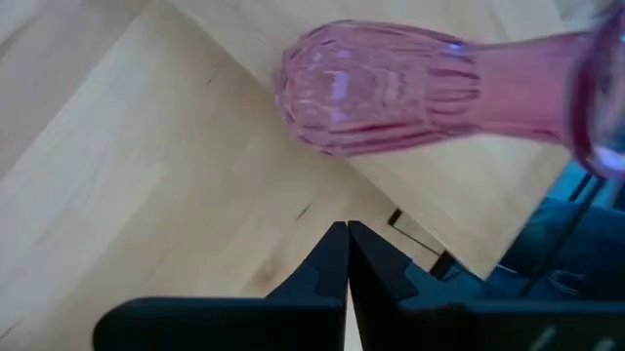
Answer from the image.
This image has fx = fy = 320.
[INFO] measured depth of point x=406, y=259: 0.07 m
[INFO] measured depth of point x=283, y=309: 0.03 m
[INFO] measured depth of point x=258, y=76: 0.17 m
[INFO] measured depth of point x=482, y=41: 0.22 m
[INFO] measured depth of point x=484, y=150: 0.25 m
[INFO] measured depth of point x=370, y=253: 0.08 m
